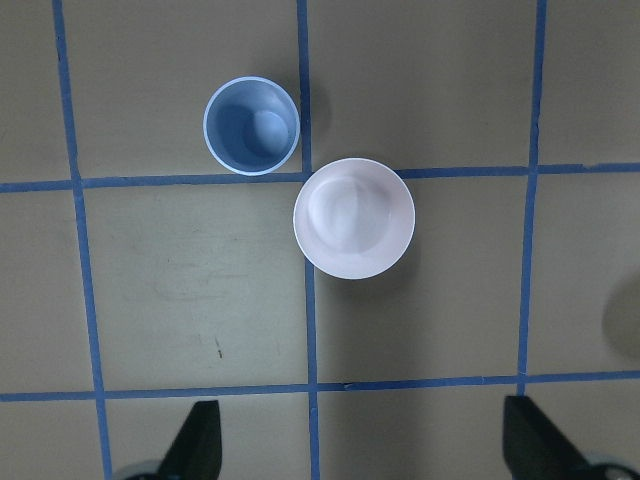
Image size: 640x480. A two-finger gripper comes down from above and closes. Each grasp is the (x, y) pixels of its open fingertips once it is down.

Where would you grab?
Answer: [[218, 84], [311, 113]]

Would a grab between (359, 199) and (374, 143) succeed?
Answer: Yes

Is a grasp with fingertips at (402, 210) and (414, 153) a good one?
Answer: No

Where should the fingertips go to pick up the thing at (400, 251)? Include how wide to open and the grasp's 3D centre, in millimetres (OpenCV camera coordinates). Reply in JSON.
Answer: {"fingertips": [[380, 216], [417, 227]], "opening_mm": 41, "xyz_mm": [78, -18, 486]}

